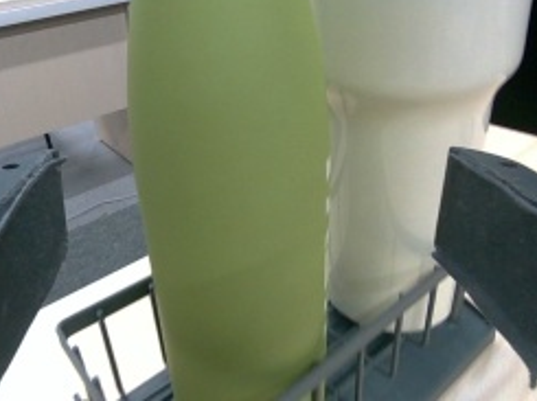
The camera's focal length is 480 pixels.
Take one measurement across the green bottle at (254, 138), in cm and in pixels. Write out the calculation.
Real size ~ 6.0 cm
Endpoints: (132, 138), (327, 138)
Size in the image = 327 - 132 = 195 px
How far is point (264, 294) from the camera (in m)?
0.153
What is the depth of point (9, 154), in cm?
215.2
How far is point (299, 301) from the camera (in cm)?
16.3
